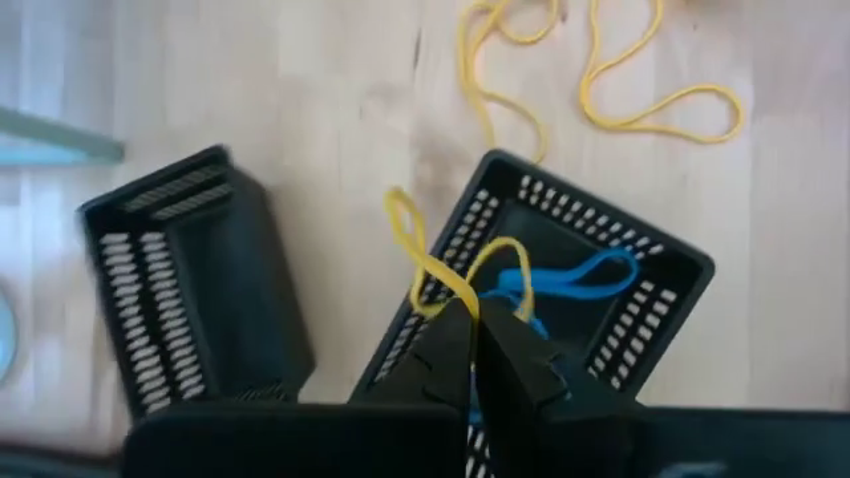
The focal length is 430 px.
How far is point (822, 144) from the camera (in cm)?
22.1
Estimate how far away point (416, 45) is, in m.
0.269
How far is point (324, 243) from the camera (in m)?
0.284
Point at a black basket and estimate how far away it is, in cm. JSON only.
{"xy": [202, 314], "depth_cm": 30.4}
